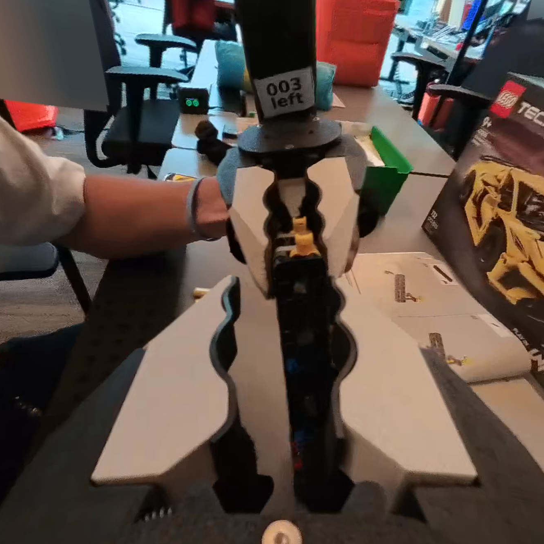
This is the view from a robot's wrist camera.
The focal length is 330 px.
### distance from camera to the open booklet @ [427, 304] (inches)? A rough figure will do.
19 inches

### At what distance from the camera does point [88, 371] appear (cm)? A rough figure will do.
33 centimetres

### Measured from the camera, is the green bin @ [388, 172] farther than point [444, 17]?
no

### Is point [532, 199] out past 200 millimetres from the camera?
yes

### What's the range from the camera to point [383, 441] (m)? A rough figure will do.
0.06 metres

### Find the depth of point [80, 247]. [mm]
437 millimetres

